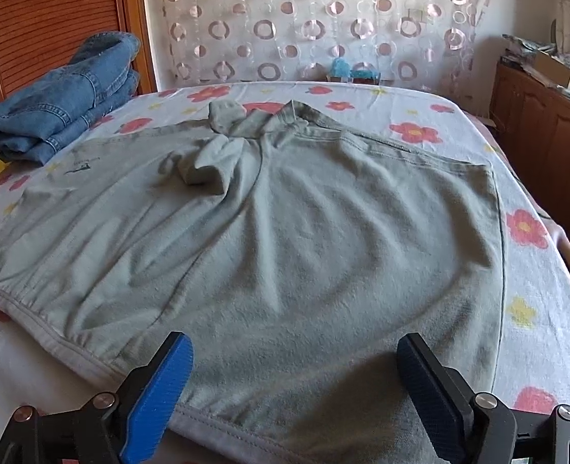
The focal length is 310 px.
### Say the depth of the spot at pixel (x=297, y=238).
about 138mm

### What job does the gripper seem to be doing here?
It seems to be handling a piece of cloth or clothing, perhaps to flatten or fold it.

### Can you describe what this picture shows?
A greyish-green piece of fabric is spread over a flower-patterned table in front of two black gripper fingers, with a folded blue cloth item at the upper left and wooden chairs around the table.

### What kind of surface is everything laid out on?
Things are laid out on a table with a white covering patterned with red and yellow flowers.

